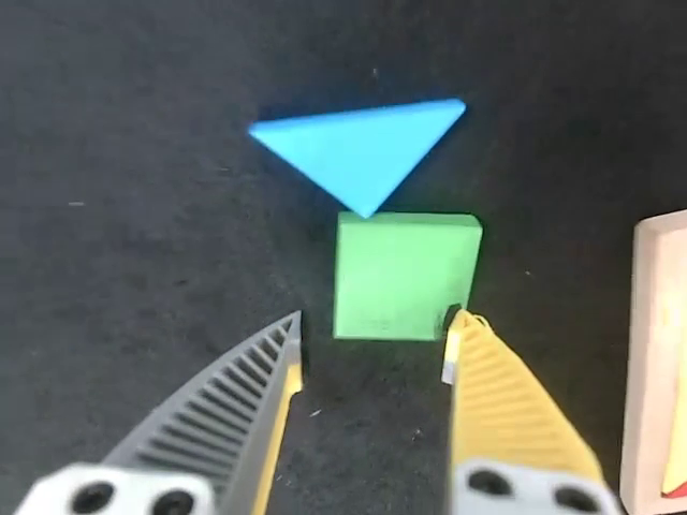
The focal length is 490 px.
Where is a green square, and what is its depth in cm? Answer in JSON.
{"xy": [406, 265], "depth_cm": 12.6}
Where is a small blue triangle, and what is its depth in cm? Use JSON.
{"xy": [359, 155], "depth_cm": 11.0}
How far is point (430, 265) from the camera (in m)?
0.126
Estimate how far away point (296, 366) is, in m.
0.117
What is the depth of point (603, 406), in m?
0.152
